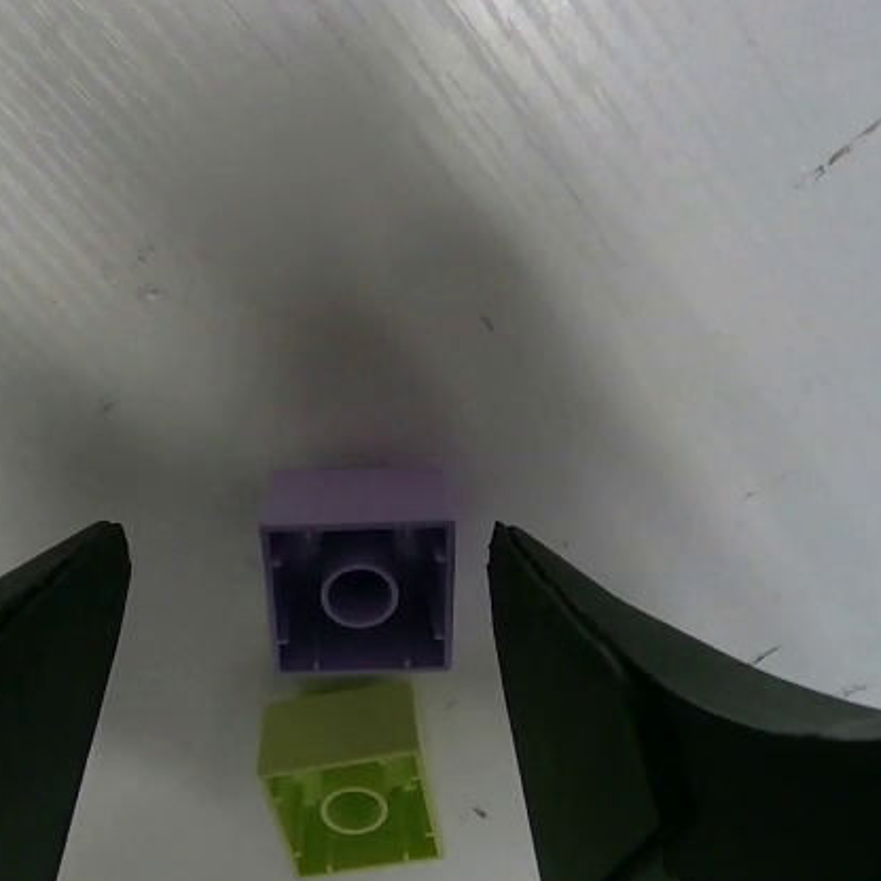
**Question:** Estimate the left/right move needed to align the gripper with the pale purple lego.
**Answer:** 0.9 centimeters to the right

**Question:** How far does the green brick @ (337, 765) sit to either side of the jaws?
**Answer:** 0.6 centimeters to the right

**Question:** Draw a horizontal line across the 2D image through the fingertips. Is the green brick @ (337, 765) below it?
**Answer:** yes

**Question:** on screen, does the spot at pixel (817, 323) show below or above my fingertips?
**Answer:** above

